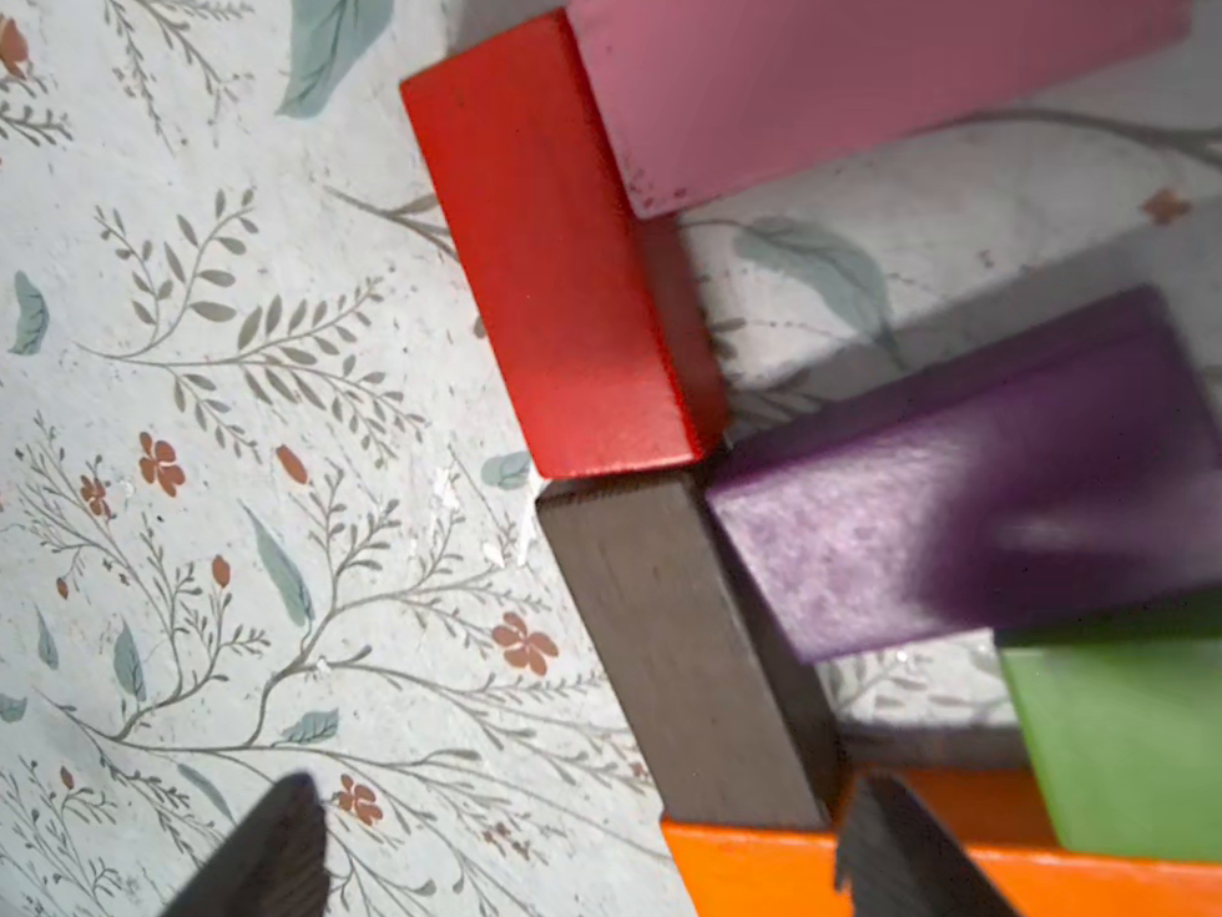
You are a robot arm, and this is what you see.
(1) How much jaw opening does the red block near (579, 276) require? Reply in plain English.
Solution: Just about 31 millimetres.
